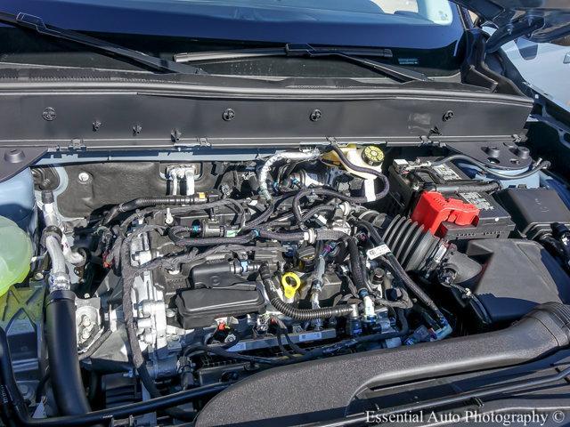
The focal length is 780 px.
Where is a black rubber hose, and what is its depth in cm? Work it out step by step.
Pixel: (64, 354)
Endpoints: (56, 291), (71, 414)
Span in pixels = √((71 - 56)² + (414 - 291)²) = 124 px
Actual span ≈ 20.4 cm
Depth = focal length × actual span / span in pixels = 780 × 20.4 / 124 = 128.3 cm
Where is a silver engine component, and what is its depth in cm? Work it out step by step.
Pixel: (152, 316)
Endpoints: (136, 237), (166, 374)
Span in pixels = √((166 - 136)² + (374 - 237)²) = 140 px
Actual span ≈ 24.9 cm
Depth = focal length × actual span / span in pixels = 780 × 24.9 / 140 = 138.7 cm
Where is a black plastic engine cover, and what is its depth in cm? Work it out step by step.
Pixel: (517, 277)
Endpoints: (467, 253), (569, 294)
Span in pixels = √((569 - 467)² + (294 - 253)²) = 110 px
Actual span ≈ 21.2 cm
Depth = focal length × actual span / span in pixels = 780 × 21.2 / 110 = 150.3 cm
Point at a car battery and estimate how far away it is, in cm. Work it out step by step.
Pixel: (448, 176)
Endpoints: (389, 176), (513, 229)
Span in pixels = √((513 - 389)² + (229 - 176)²) = 135 px
Actual span ≈ 28.3 cm
Depth = focal length × actual span / span in pixels = 780 × 28.3 / 135 = 163.5 cm
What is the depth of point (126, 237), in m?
1.47
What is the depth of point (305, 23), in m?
1.70
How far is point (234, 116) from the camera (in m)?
1.53
